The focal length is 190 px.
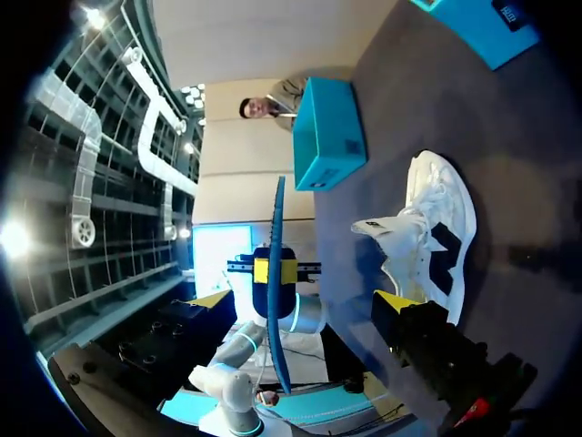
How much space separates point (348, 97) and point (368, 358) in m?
0.822

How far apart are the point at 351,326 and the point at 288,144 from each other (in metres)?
2.285

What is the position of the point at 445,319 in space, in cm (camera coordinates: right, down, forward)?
(6.6, 4.4, 6.3)

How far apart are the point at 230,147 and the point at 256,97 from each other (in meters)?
1.038

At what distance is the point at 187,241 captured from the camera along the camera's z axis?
5.453m

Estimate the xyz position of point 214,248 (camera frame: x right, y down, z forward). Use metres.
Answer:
(-0.914, 0.246, 1.792)

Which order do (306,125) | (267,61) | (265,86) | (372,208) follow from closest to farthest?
(372,208) < (306,125) < (267,61) < (265,86)

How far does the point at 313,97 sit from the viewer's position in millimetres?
467

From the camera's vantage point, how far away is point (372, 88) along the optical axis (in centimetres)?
39.8

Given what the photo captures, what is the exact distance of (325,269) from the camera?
0.927 metres

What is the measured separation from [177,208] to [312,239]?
5.521m

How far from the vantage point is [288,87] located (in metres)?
1.211

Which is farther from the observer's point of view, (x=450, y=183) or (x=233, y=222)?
(x=233, y=222)

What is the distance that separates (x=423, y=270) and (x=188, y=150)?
6735 mm

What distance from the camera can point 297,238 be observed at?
6.963 feet

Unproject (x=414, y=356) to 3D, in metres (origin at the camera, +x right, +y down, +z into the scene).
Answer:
(0.042, 0.051, 0.051)

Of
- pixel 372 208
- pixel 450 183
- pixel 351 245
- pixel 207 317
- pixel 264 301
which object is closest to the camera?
pixel 207 317

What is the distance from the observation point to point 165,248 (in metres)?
5.074

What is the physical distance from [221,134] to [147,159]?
9.690 ft

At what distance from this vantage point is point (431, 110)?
238 mm

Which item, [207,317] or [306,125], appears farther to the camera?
[306,125]

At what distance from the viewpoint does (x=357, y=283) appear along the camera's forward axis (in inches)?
22.84

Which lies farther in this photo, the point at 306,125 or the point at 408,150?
the point at 306,125
